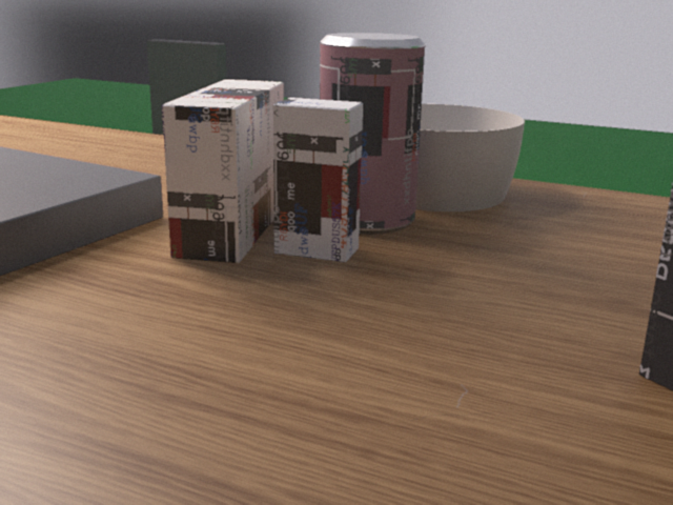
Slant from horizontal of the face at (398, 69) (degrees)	90
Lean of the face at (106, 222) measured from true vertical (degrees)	0
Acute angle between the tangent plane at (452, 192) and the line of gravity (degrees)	13
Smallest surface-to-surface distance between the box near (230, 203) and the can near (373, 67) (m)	0.029
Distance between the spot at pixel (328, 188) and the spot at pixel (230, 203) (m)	0.056
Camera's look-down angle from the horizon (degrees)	20
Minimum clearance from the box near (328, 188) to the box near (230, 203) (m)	0.016
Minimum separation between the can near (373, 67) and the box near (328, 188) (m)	0.025
